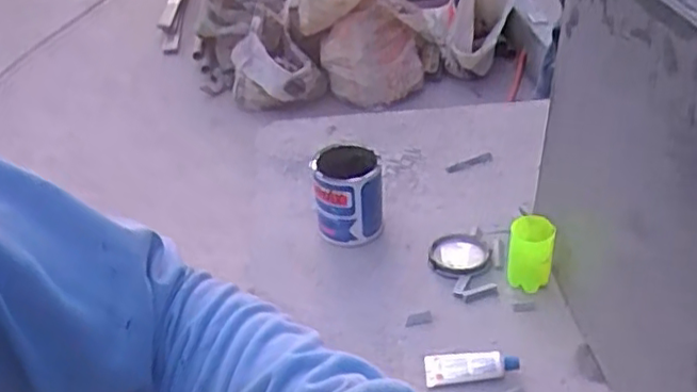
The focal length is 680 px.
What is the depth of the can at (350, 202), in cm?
102.1
